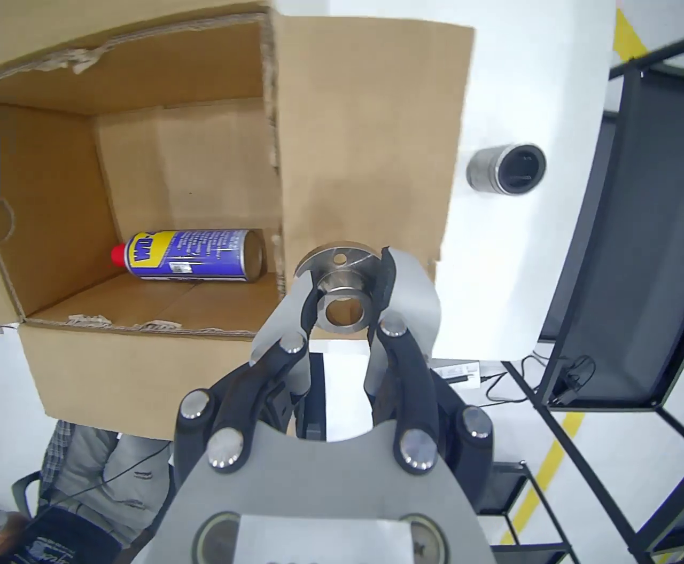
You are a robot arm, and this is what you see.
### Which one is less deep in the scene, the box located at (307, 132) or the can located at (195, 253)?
box

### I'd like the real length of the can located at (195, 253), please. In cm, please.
20.1

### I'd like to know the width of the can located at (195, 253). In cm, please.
6.2

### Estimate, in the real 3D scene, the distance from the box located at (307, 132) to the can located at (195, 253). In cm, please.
21.1

